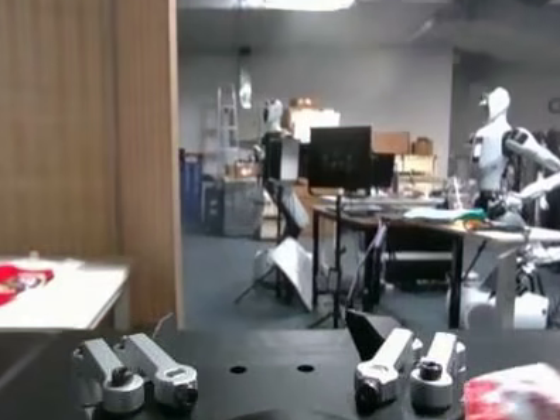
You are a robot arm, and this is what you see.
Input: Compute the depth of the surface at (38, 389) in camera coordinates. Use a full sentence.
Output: From where the picture was taken, the surface at (38, 389) is about 49.7cm away.
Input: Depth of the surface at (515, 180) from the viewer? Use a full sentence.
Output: The distance between the lens and the surface at (515, 180) is 297.8cm.
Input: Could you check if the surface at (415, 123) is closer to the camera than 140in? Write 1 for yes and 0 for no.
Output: 0
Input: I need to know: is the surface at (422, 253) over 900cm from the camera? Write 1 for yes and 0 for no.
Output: 0
